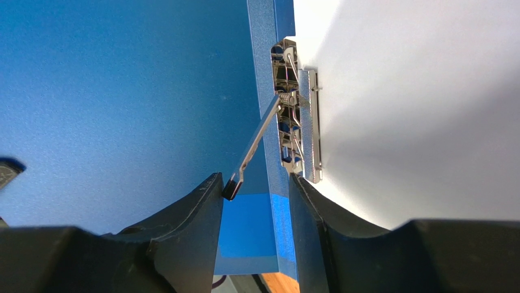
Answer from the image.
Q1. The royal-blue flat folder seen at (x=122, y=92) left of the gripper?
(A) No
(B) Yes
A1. (B)

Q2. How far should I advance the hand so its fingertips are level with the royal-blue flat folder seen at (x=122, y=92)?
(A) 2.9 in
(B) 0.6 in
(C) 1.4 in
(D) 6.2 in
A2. (A)

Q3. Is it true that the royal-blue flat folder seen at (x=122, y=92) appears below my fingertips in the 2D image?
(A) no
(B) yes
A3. (A)

